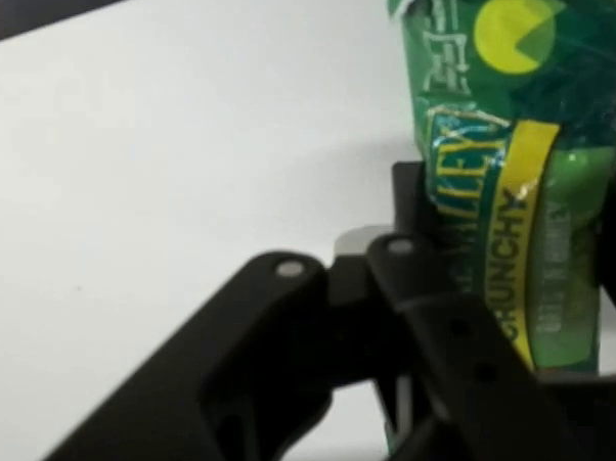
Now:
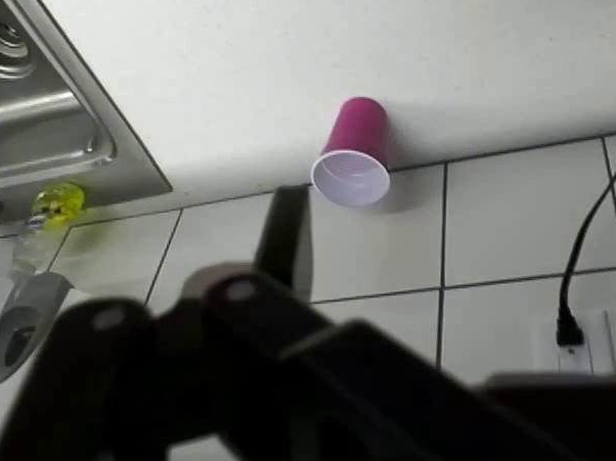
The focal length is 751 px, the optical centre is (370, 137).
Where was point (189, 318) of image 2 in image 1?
on the gripper
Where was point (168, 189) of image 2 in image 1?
out of view
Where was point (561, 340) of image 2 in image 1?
hidden
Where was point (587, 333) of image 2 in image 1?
hidden
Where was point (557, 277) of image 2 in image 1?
out of view
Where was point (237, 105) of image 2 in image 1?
out of view
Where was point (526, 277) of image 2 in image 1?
out of view
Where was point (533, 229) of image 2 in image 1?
out of view
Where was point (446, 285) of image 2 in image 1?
hidden
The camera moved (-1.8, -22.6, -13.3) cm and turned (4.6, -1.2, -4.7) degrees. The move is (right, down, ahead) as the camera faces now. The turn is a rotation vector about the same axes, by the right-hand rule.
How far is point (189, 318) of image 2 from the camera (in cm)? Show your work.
Same point in image 1: it moves with the camera, so can't triangulate
Depth by eye ≈ 11.6 cm
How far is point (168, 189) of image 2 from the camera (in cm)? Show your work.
Same point in image 1: out of view, so can't triangulate
Depth by eye ≈ 108.5 cm
